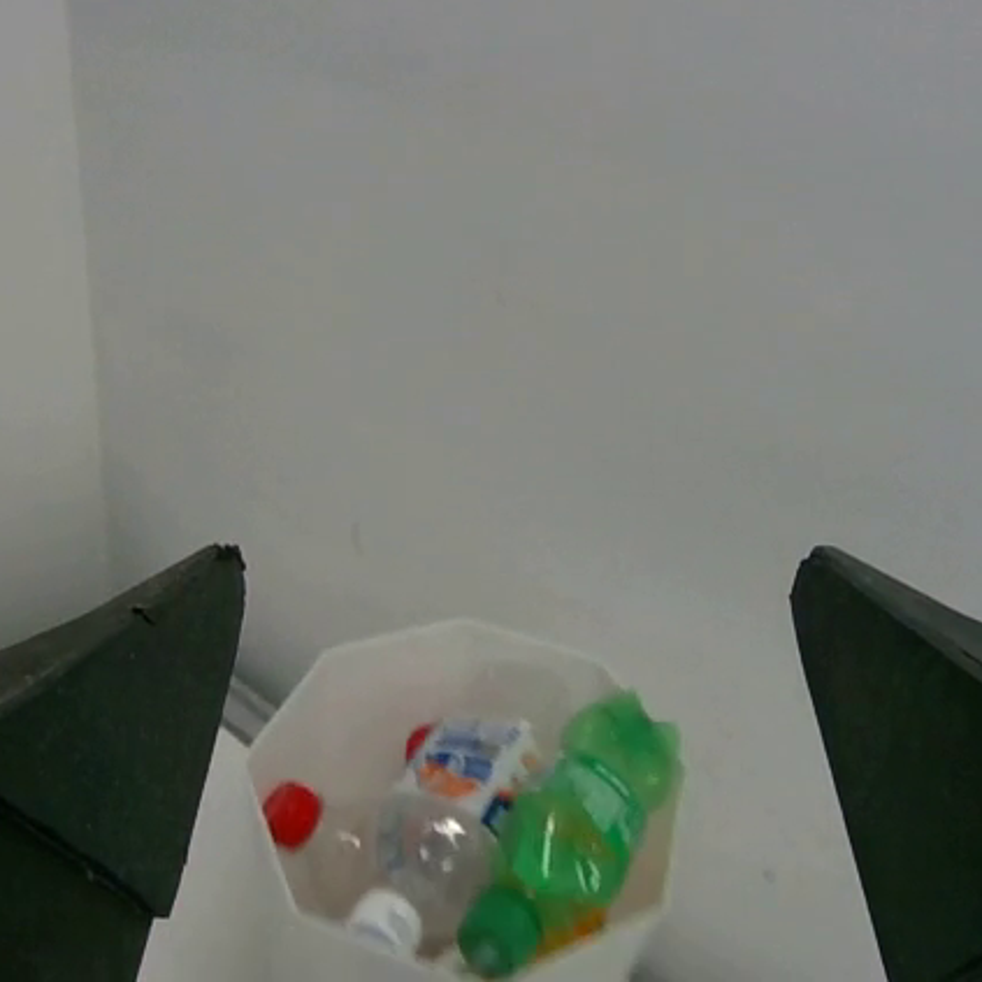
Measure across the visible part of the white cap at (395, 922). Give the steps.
True span ≈ 3.2 cm
Edge pixels: (356, 906), (420, 933)
Apparent span = √((420 - 356)² + (933 - 906)²) = 69 px
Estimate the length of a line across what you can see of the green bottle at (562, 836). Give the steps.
True span ≈ 6.5 cm
Edge pixels: (511, 806), (626, 875)
Apparent span = √((626 - 511)² + (875 - 806)²) = 134 px
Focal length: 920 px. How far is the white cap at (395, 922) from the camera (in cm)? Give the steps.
Depth = focal length · true span / apparent span = 920 · 3.2 / 69 = 42.7 cm
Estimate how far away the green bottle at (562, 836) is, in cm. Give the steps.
Depth = focal length · true span / apparent span = 920 · 6.5 / 134 = 44.6 cm
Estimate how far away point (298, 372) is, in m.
0.747
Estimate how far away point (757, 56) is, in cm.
45.6
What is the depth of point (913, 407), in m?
0.459
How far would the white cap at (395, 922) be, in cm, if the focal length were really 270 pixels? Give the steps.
Depth = focal length · true span / apparent span = 270 · 3.2 / 69 = 12.5 cm
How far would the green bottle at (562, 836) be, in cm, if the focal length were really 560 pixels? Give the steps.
Depth = focal length · true span / apparent span = 560 · 6.5 / 134 = 27.2 cm
